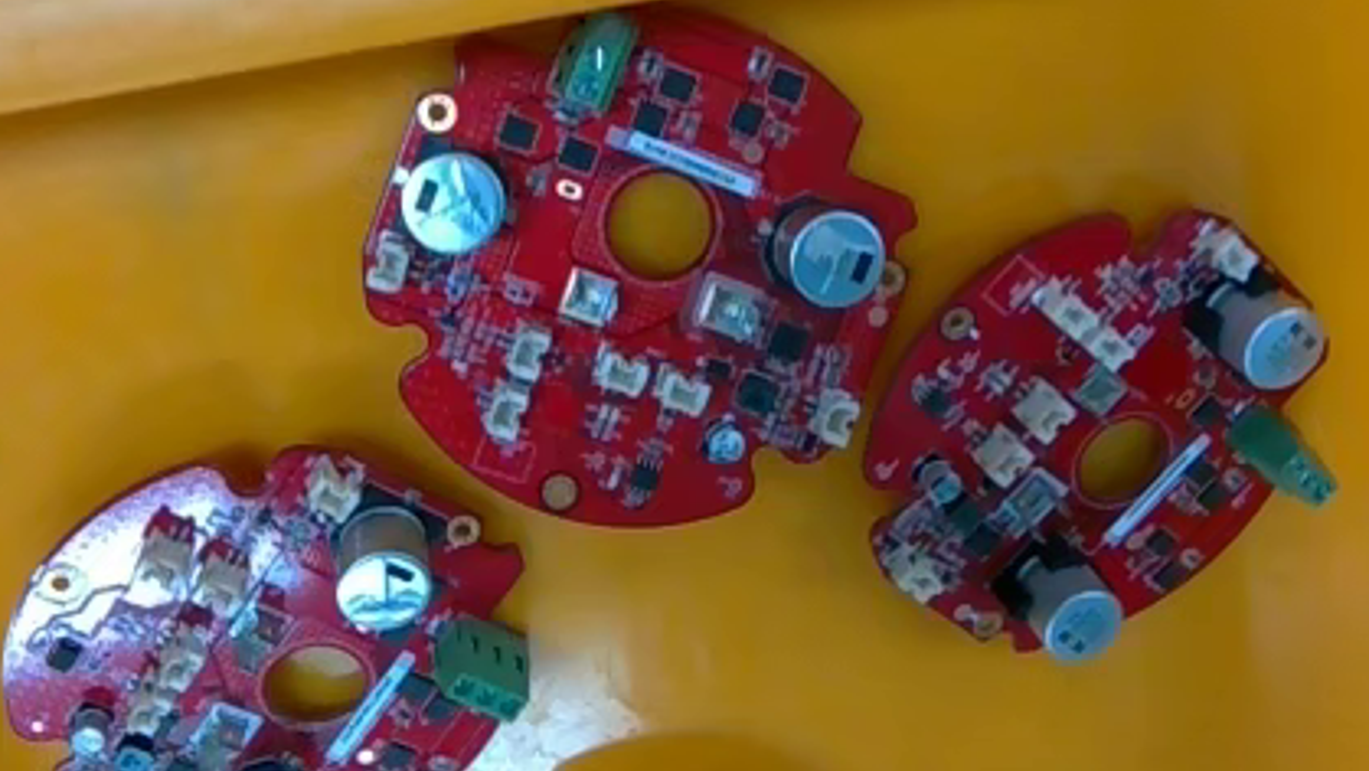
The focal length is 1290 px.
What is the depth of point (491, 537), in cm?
24.2
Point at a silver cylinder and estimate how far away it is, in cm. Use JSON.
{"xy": [387, 570], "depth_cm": 21.4}
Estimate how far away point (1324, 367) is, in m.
0.253
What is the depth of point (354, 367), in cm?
23.0
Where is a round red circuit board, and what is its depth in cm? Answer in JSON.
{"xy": [985, 439], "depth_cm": 23.5}
